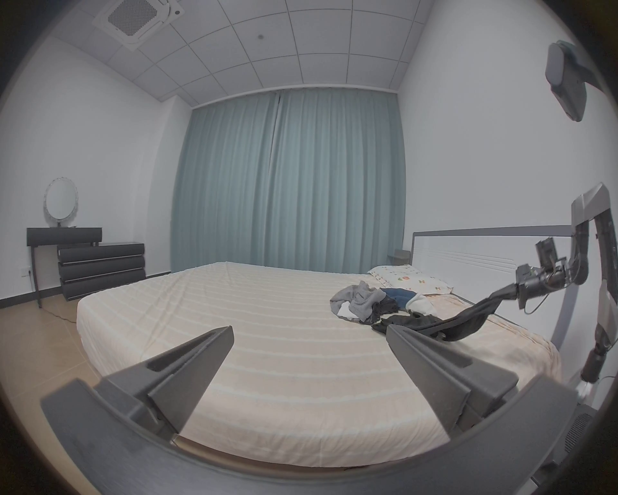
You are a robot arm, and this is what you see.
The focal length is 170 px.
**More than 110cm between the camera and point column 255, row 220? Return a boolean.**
true

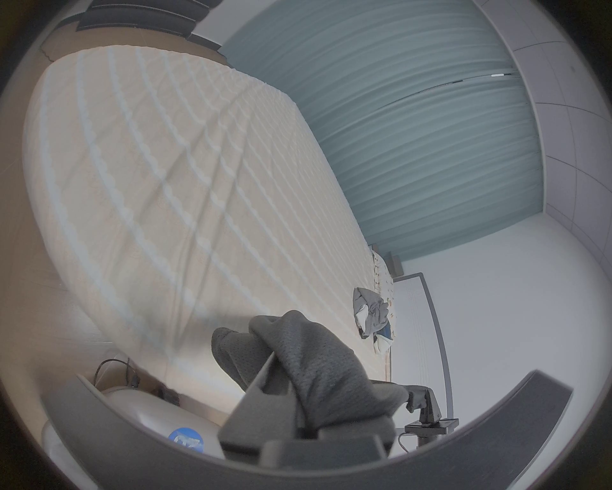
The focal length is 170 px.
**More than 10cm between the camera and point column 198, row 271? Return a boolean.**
true

